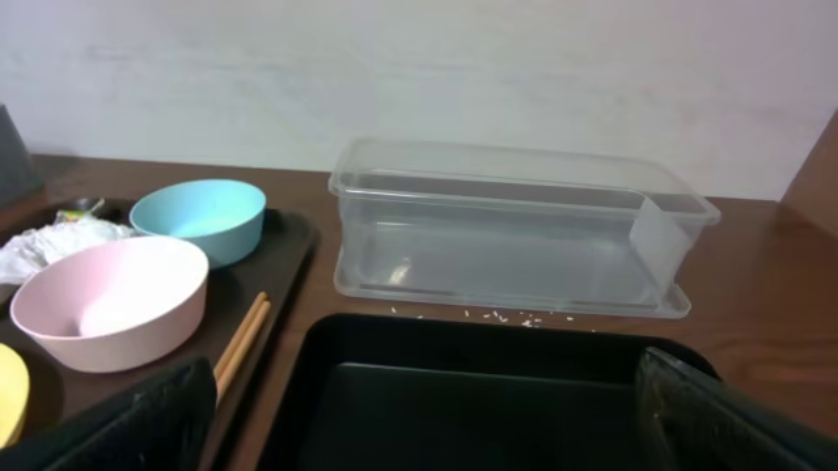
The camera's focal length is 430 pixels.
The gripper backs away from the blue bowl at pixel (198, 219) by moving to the right.
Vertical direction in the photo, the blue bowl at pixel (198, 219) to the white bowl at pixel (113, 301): down.
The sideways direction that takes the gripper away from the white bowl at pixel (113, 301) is right.
